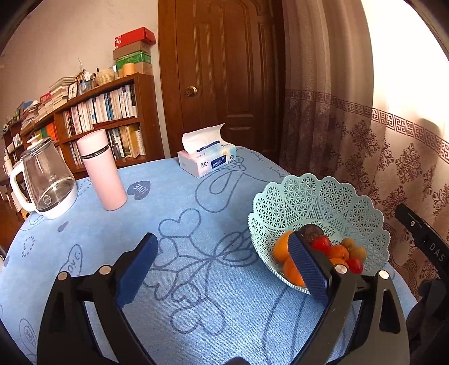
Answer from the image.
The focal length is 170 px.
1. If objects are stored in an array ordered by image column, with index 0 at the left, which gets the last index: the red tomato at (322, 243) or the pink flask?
the red tomato
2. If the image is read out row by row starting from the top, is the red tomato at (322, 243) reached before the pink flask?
no
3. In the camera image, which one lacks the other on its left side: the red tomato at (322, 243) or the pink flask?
the pink flask
